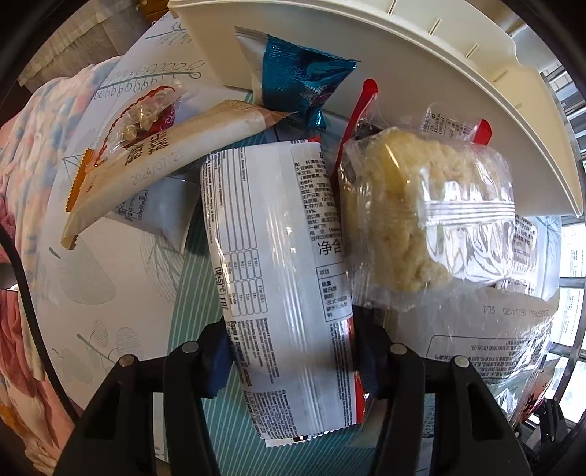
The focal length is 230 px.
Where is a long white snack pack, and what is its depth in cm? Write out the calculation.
Location: (278, 278)
Opposite edges: (220, 303), (348, 280)
Size in pixels = sqrt((348 - 220)^2 + (303 - 280)^2) = 130 px
Real size ≈ 5.1 cm
Distance = focal length * real size / size in pixels = 230 * 5.1 / 130 = 9.0 cm
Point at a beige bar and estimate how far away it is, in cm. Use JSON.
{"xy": [158, 157], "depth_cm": 8.4}
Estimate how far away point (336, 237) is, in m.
0.084
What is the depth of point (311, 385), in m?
0.083
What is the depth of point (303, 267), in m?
0.084
